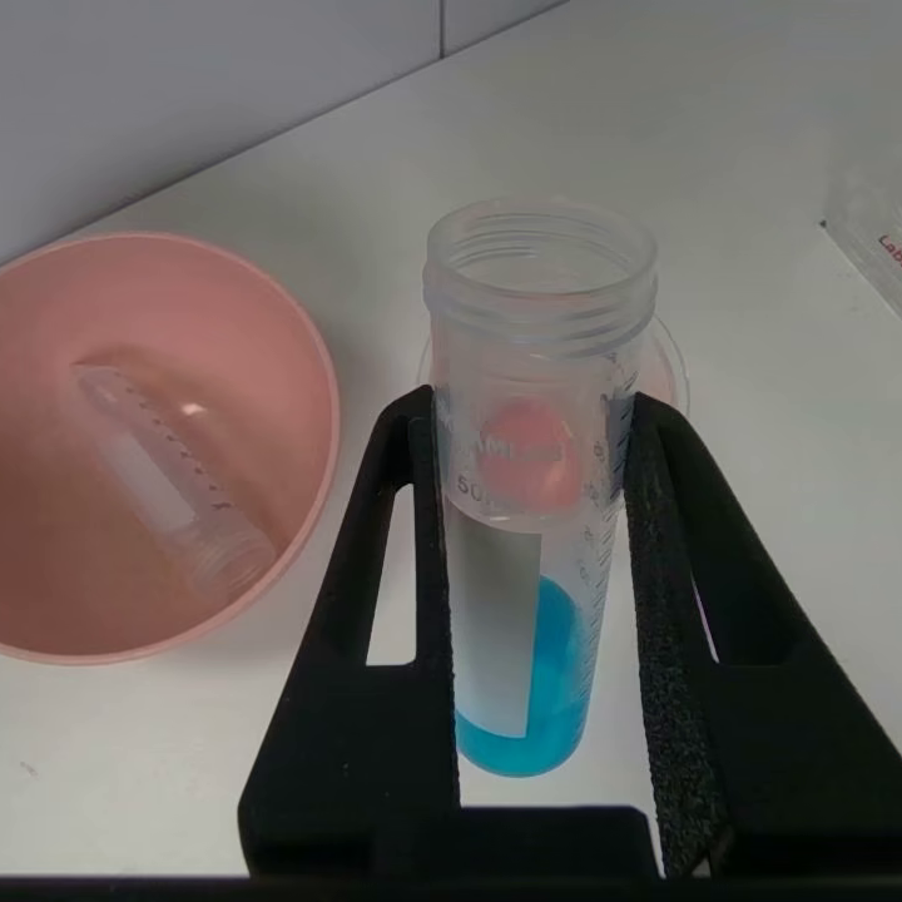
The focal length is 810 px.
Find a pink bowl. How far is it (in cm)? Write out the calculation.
Location: (26, 555)
Edge pixels: (105, 236), (105, 660)
Span in the image = 660 − 236 = 424 px
Real span ≈ 14.8 cm
Depth = focal length × real span / span in the image = 810 × 14.8 / 424 = 28.3 cm
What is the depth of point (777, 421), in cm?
35.5
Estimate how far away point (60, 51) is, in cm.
29.5
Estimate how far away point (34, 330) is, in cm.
30.0
